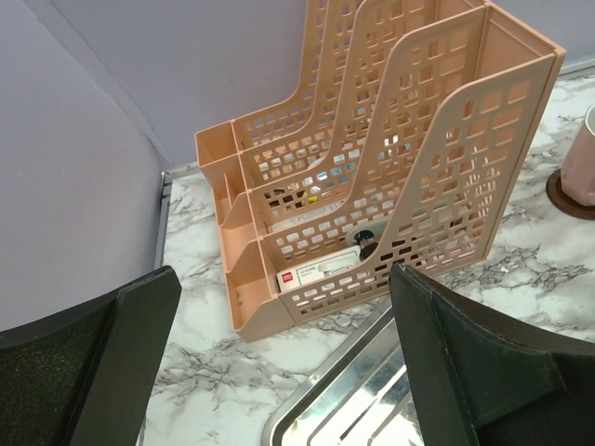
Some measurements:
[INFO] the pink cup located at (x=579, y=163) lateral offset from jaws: 328 millimeters to the right
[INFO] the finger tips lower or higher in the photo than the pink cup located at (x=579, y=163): lower
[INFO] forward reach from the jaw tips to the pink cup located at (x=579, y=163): 237 millimeters
